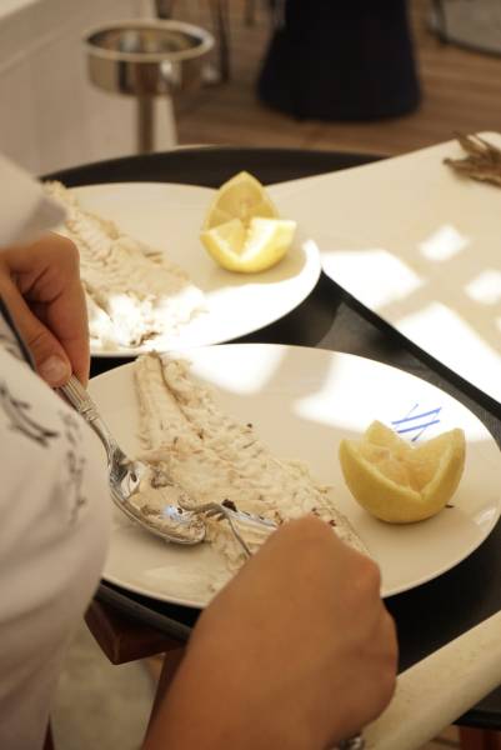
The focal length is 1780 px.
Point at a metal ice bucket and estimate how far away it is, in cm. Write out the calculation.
Pixel: (146, 63)
Endpoints: (88, 69), (211, 48)
Size in pixels = √((211 − 88)² + (69 − 48)²) = 125 px
Actual size ≈ 16.3 cm
Distance = focal length × actual size / size in pixels = 1780 × 16.3 / 125 = 232.1 cm
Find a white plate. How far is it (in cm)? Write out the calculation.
Pixel: (185, 248)
Endpoints: (88, 185), (282, 315)
Size in pixels = √((282 − 88)² + (315 − 185)²) = 234 px
Actual size ≈ 18.5 cm
Distance = focal length × actual size / size in pixels = 1780 × 18.5 / 234 = 140.7 cm
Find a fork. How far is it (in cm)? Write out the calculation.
Pixel: (233, 519)
Endpoints: (181, 501), (274, 530)
Size in pixels = √((274 − 181)² + (530 − 501)²) = 97 px
Actual size ≈ 5.9 cm
Distance = focal length × actual size / size in pixels = 1780 × 5.9 / 97 = 108.3 cm
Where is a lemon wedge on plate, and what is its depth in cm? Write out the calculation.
Pixel: (402, 473)
Endpoints: (342, 471), (461, 474)
Size in pixels = √((461 − 342)² + (474 − 471)²) = 119 px
Actual size ≈ 7.3 cm
Distance = focal length × actual size / size in pixels = 1780 × 7.3 / 119 = 109.2 cm
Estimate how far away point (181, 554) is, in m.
1.070
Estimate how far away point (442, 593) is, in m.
1.072
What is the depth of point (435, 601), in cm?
106.6
